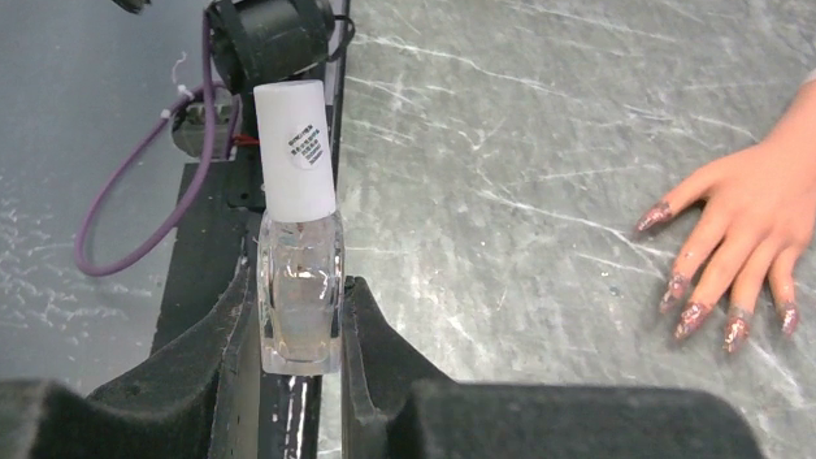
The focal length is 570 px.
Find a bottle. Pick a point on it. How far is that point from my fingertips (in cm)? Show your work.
Where the fingertips would meet: at (306, 288), depth ≈ 14.9 cm
Bottle: at (300, 239), depth ≈ 12.8 cm
Forward = object depth - fingertip depth = 12.8 - 14.9 = -2.1 cm
Right of the fingertips ≈ -0.1 cm
Down from the fingertips ≈ -1.4 cm
Distance = √(forward² + right² + down²) = √((-2.1)² + (-0.1)² + (-1.4)²) = 2.5 cm
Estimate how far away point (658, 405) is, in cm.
3.5
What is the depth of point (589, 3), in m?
0.568
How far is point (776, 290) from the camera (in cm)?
38.4
